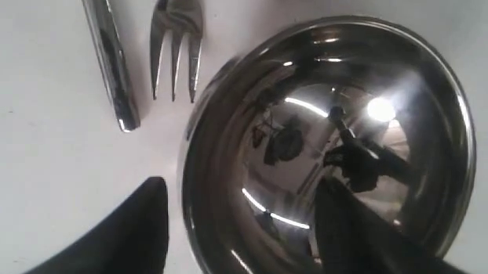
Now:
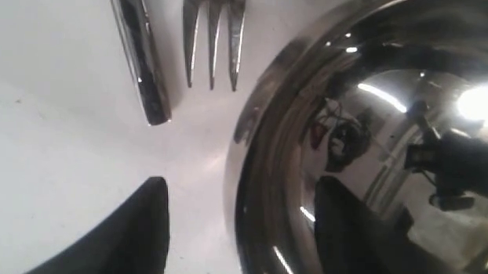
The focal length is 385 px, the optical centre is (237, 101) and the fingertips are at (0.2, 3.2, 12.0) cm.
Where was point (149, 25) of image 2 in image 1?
[122, 52]
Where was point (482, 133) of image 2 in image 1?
[389, 132]
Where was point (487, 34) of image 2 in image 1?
[381, 56]
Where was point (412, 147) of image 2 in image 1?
[335, 146]
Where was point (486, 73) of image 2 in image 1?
[382, 87]
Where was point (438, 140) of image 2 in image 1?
[354, 139]
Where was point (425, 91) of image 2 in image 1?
[340, 101]
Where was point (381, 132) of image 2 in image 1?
[310, 134]
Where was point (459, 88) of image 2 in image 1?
[364, 97]
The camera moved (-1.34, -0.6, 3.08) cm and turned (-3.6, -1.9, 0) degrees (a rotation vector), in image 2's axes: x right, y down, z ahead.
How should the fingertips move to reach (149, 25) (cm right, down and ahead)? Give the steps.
In image 1: (122, 52)
Lens distortion: small
Without the rotation = (122, 52) rotated by (3.6, 1.9, 0) degrees = (135, 28)
Shift in x = 135 - 149 = -14 px
Pixels from centre = 135 - 237 = -102 px
Depth = (focal length * move right - pixels from centre * move ahead) / shift = (385 * (-1.34) - (-102) * 3.08) / (-14) = (-515.9 - (-314.16)) / (-14) = -201.74 / (-14) = 14.4 cm
Right of the camera = (x - centre x) * depth / focal length = (149 - 237) * 14.4 / 385 = -3.3 cm
Down from the camera = (y - centre y) * depth / focal length = (25 - 101) * 14.4 / 385 = -2.8 cm
Offset = (right, down, depth) - fingertips = (-3.3, -2.8, 14.4) - (0.2, 3.2, 12.0) = (-3.5, -6.0, 2.4) cm
Between the fingers? no
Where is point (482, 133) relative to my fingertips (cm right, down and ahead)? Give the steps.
In image 1: (389, 132)
Lens distortion: small
Without the rotation = (389, 132) rotated by (3.6, 1.9, 0) degrees = (403, 108)
Shift in x = 403 - 482 = -79 px
Pixels from centre = 403 - 237 = 166 px
Depth = (focal length * move right - pixels from centre * move ahead) / shift = (385 * (-1.34) - 166 * 3.08) / (-79) = (-515.9 - 511.28) / (-79) = -1027.18 / (-79) = 13.0 cm
Right of the camera = (x - centre x) * depth / focal length = (482 - 237) * 13.0 / 385 = 8.3 cm
Down from the camera = (y - centre y) * depth / focal length = (133 - 101) * 13.0 / 385 = 1.1 cm
Offset = (right, down, depth) - fingertips = (8.3, 1.1, 13.0) - (0.2, 3.2, 12.0) = (8.1, -2.1, 1.0) cm
Between the fingers? no
